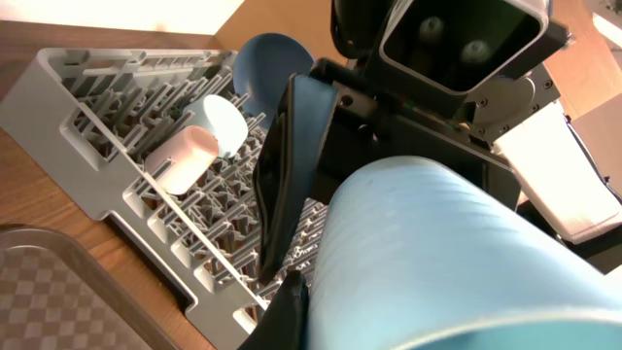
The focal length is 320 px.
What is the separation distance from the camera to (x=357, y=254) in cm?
7.0

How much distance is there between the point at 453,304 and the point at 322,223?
0.584m

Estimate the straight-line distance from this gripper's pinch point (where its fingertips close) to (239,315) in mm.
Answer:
328

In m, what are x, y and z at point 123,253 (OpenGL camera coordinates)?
(-0.228, -0.094, -0.377)

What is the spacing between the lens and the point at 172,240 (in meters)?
0.365

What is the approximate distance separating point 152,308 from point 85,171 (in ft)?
0.571

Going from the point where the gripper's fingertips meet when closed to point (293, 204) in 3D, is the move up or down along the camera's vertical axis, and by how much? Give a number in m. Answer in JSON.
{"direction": "up", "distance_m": 0.024}

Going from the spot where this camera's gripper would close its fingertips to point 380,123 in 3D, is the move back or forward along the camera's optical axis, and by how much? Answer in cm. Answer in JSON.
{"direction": "forward", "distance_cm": 5.4}

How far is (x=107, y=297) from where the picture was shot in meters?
0.330

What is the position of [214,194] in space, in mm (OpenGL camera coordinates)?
(-169, -33, -537)

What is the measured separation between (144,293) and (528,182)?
420 mm

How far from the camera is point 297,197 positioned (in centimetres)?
10.6

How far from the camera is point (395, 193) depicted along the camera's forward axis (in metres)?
0.088

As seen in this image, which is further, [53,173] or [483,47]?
[53,173]

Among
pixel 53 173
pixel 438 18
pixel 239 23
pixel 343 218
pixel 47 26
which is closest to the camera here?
pixel 343 218

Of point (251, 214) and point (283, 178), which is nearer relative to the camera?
point (283, 178)

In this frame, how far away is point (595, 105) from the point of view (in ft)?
2.462

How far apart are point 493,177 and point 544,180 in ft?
0.576

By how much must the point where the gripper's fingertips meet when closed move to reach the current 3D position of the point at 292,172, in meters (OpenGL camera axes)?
(-0.006, 0.035, -0.013)

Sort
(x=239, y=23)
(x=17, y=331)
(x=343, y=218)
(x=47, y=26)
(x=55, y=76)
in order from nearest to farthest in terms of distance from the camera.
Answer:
1. (x=343, y=218)
2. (x=17, y=331)
3. (x=55, y=76)
4. (x=47, y=26)
5. (x=239, y=23)

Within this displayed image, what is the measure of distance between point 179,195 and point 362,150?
39.0 cm

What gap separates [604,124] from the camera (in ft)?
5.514

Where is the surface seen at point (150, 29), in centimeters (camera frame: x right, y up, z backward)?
(-36.2, 32.3, -69.4)

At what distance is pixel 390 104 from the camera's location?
154 mm

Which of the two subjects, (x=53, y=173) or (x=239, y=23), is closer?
(x=53, y=173)

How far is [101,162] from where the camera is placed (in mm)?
349

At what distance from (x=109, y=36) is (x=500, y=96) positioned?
65.9 centimetres
